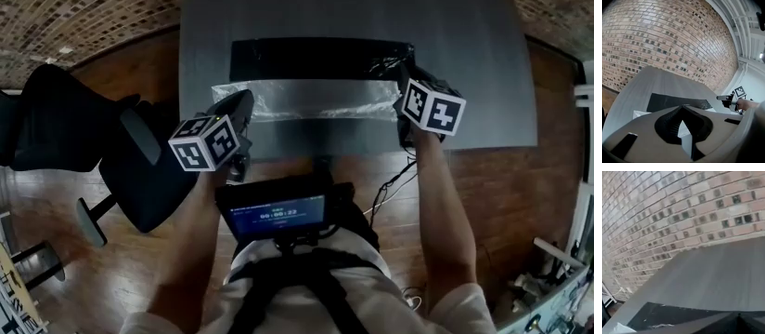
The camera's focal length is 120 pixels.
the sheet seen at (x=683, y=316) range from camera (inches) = 11.5
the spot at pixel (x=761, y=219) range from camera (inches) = 19.7
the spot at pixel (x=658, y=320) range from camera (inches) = 12.8
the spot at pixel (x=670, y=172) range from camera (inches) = 26.9
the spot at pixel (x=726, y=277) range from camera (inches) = 13.9
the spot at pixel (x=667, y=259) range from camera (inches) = 40.1
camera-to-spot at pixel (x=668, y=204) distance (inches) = 30.9
